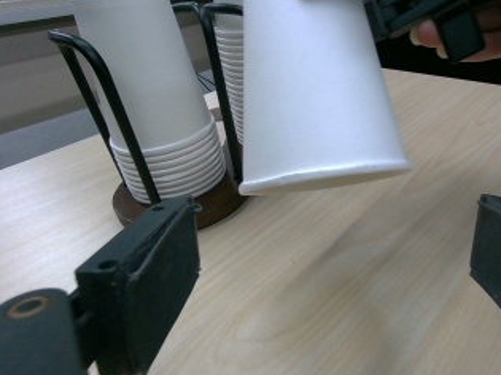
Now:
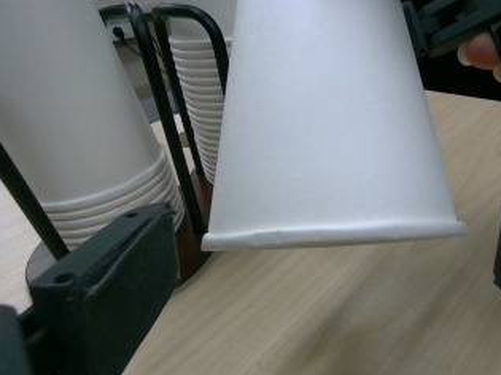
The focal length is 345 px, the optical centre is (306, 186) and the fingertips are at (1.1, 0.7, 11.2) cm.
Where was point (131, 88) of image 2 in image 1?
[191, 67]
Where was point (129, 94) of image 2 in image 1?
[190, 72]
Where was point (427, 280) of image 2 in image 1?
[412, 210]
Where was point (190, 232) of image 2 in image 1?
[232, 180]
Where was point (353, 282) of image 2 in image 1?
[358, 212]
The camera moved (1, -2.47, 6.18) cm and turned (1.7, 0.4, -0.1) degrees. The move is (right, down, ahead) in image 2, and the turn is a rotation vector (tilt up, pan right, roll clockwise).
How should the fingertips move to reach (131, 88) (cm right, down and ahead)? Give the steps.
Match in image 1: (191, 67)
Lens distortion: small
With the camera's turn undone = (191, 67) rotated by (-1.7, -0.4, 0.1) degrees = (190, 78)
Parallax in x = 190 - 131 = 59 px
Pixels from centre = 190 - 306 = -116 px
Depth = (focal length × move right - pixels from centre × move ahead) / parallax = (345 × 1 - (-116) × 6.18) / 59 = (345 - (-716.88)) / 59 = 1061.88 / 59 = 18.0 cm
Right of the camera = (x - centre x) × depth / focal length = (131 - 306) × 18.0 / 345 = -9.1 cm
Down from the camera = (y - centre y) × depth / focal length = (88 - 186) × 18.0 / 345 = -5.1 cm
Offset = (right, down, depth) - fingertips = (-9.1, -5.1, 18.0) - (1.1, 0.7, 11.2) = (-10.2, -5.8, 6.8) cm
Between the fingers? no
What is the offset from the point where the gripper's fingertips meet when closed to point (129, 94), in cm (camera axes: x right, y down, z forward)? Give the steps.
Match in image 1: (190, 72)
Lens distortion: small
With the camera's turn undone = (190, 72) rotated by (-1.7, -0.4, 0.1) degrees = (189, 83)
Parallax in x = 189 - 129 = 60 px
Pixels from centre = 189 - 306 = -117 px
Depth = (focal length × move right - pixels from centre × move ahead) / parallax = (345 × 1 - (-117) × 6.18) / 60 = (345 - (-723.06)) / 60 = 1068.06 / 60 = 17.8 cm
Right of the camera = (x - centre x) × depth / focal length = (129 - 306) × 17.8 / 345 = -9.1 cm
Down from the camera = (y - centre y) × depth / focal length = (94 - 186) × 17.8 / 345 = -4.7 cm
Offset = (right, down, depth) - fingertips = (-9.1, -4.7, 17.8) - (1.1, 0.7, 11.2) = (-10.2, -5.4, 6.6) cm
Between the fingers? no
